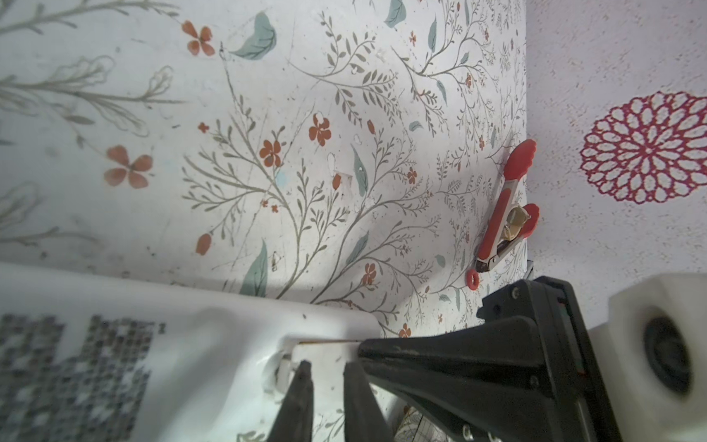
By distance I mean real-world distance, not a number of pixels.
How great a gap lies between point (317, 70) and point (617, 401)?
199 mm

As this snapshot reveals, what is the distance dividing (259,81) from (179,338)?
105mm

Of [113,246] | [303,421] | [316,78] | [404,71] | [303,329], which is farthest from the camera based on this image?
[404,71]

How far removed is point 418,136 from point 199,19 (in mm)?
178

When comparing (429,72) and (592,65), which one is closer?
(429,72)

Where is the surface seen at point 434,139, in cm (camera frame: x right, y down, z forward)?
(7.3, -7.0, 26.3)

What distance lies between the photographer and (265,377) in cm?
11.1

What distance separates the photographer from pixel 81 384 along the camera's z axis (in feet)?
0.22

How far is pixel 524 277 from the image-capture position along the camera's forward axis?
593 mm

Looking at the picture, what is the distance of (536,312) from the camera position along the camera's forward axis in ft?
0.46

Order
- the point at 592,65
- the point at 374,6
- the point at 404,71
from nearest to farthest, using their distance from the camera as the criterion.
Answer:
1. the point at 374,6
2. the point at 404,71
3. the point at 592,65

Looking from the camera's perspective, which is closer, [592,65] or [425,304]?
[425,304]

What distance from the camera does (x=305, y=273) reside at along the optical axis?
15.1 centimetres

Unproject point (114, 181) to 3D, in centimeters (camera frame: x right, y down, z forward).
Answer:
(-8.0, -1.2, 8.6)

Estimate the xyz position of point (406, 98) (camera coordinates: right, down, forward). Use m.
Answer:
(0.040, -0.091, 0.223)

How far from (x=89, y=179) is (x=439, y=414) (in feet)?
0.59

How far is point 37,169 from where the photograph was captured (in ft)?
0.24

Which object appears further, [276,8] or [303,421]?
[276,8]

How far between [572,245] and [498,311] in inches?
22.07

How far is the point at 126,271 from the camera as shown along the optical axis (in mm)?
90

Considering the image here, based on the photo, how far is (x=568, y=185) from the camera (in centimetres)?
58.3

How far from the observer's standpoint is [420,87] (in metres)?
0.24

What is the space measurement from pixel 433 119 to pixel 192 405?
256 mm
